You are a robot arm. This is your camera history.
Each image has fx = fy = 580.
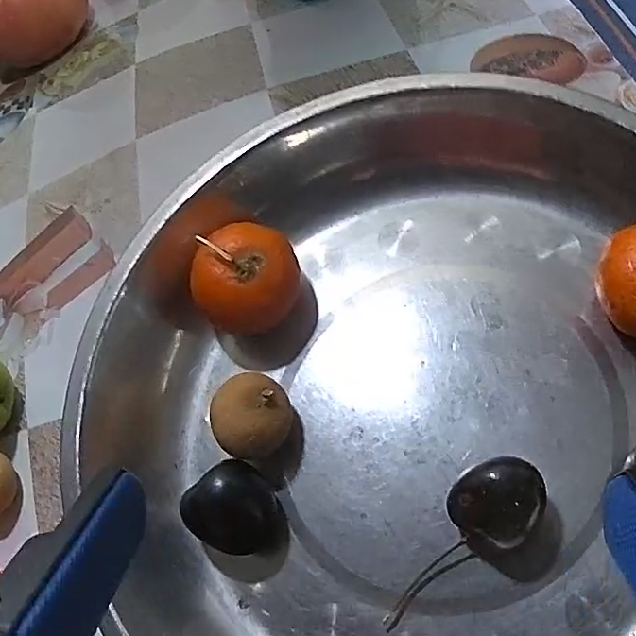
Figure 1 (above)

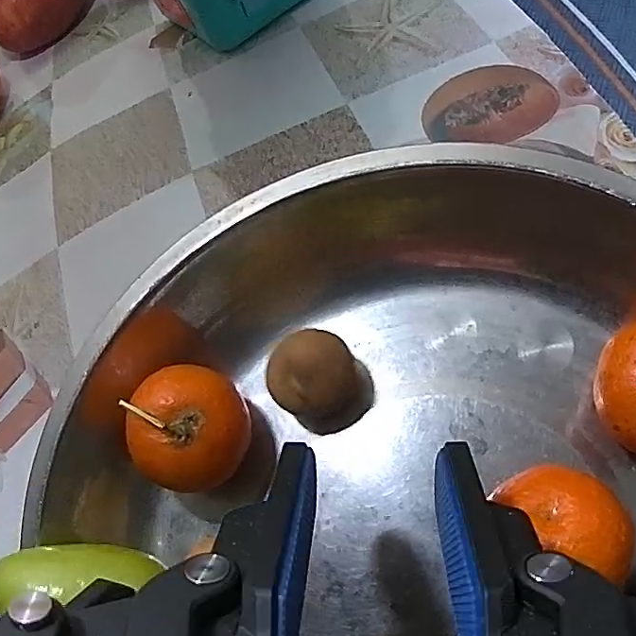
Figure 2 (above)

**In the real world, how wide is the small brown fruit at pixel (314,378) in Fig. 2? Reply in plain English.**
I'd say 2.6 centimeters.

